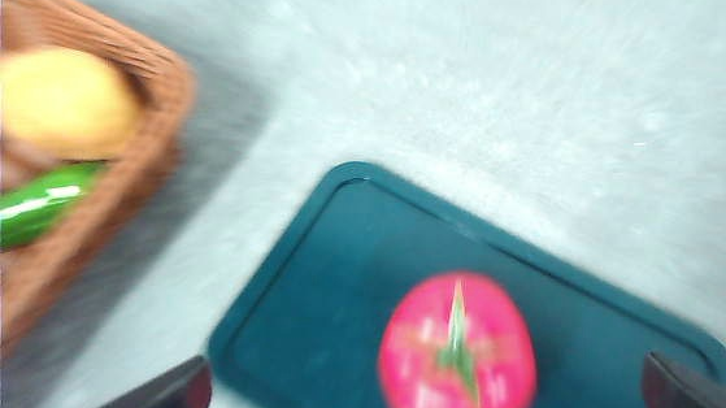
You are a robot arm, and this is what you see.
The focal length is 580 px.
Query: Align with the tomato seen at [457, 363]: left or right?
Result: Right.
Query: Is the tray seen at [326, 313] left or right of the gripper, and by how much? Measure in metres.
Result: Left: 0.058 meters.
Query: Estimate how much forward motion is left before the fingertips draw even with the tray seen at [326, 313]. Measure in metres.
Result: 0.195 meters.
